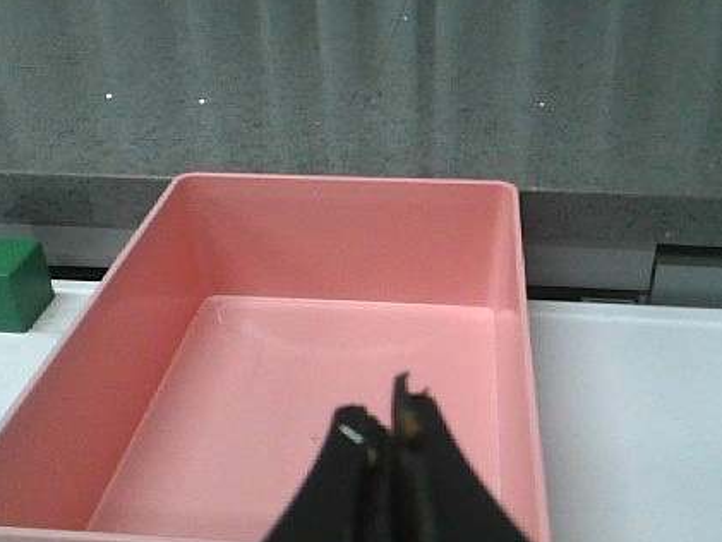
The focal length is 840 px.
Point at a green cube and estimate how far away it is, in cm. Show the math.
Pixel: (2, 290)
Edge pixels: (0, 239), (0, 330)
Span in the image = 330 − 239 = 91 px
Physical span ≈ 6.6 cm
Depth = focal length × physical span ÷ span in the image = 840 × 6.6 ÷ 91 = 60.9 cm
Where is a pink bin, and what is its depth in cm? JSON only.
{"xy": [268, 302], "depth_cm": 63.0}
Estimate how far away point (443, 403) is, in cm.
53.3
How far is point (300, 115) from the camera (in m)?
0.715
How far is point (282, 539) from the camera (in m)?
0.080
